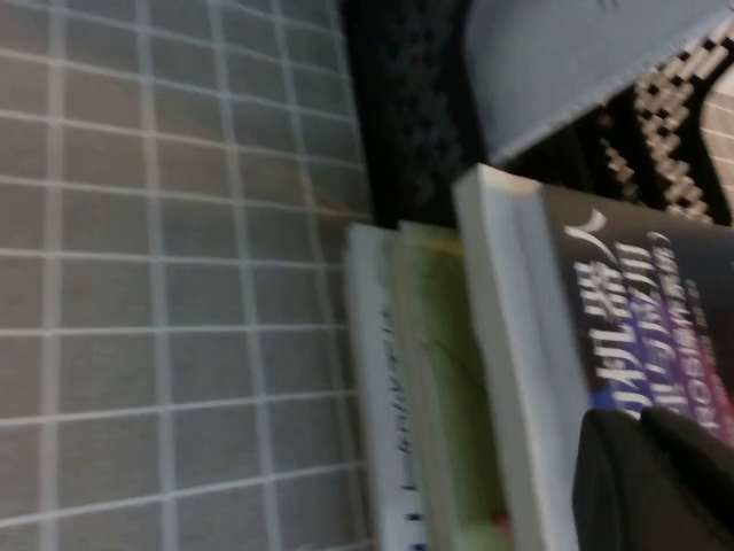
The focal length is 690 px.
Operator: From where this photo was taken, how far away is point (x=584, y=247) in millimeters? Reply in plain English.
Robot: The distance from the camera to point (x=584, y=247) is 355 millimeters.
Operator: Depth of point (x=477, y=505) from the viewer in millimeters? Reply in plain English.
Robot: The scene depth at point (x=477, y=505) is 308 millimeters.
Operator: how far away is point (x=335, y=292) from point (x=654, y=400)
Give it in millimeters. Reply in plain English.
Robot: distance from point (x=654, y=400) to point (x=335, y=292) is roughly 190 millimeters
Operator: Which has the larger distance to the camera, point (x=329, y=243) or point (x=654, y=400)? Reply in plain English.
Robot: Of point (x=329, y=243) and point (x=654, y=400), the more remote from the camera is point (x=329, y=243).
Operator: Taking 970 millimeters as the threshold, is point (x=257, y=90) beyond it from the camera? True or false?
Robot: False.
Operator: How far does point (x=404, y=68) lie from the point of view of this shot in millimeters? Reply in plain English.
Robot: The range from the camera to point (x=404, y=68) is 464 millimeters.
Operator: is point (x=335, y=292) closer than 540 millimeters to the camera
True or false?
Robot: True.
